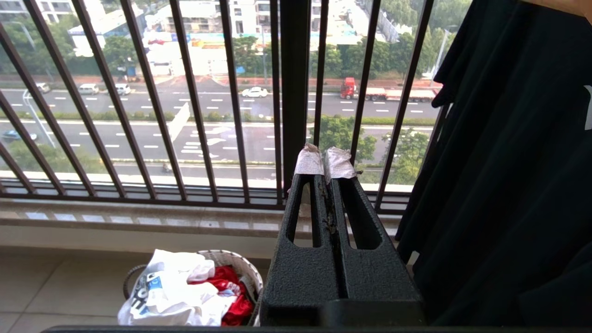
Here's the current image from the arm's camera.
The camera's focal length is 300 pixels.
What is the distance between the surface at (26, 162) and the white garment located at (170, 295), measured point to point? Answer in m. Format: JSON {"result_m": 0.886}
How far does the camera sit from the laundry basket located at (240, 268)? Answer in m. Format: JSON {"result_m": 0.950}
Given the white garment located at (170, 295) and the surface at (386, 168), return the one farther from the camera. Format: JSON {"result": "surface at (386, 168)"}
Verify: the surface at (95, 181) has smaller depth from the camera than the surface at (389, 123). Format: JSON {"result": false}
What's the range from the camera to the surface at (402, 141)? Answer in m. Format: JSON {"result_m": 1.003}
How do the surface at (182, 80) and the surface at (26, 162) compare, which is closer to the camera? Format: JSON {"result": "surface at (182, 80)"}
